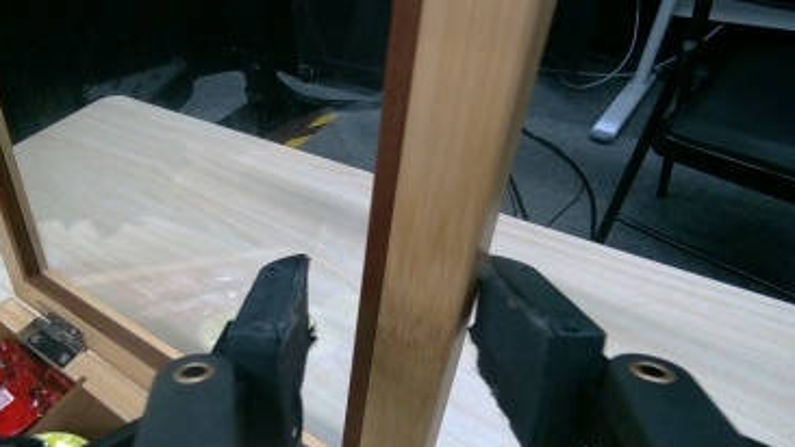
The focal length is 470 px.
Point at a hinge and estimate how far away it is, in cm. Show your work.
Position in the image: (55, 341)
Endpoints: (46, 356), (68, 323)
Span in the image = sqrt((68 - 46)^2 + (356 - 323)^2) = 40 px
True span: about 1.8 cm
Distance from the camera = focal length * true span / span in the image = 470 * 1.8 / 40 = 21.1 cm
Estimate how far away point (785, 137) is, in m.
0.73
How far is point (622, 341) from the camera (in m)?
0.28
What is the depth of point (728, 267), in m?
1.07
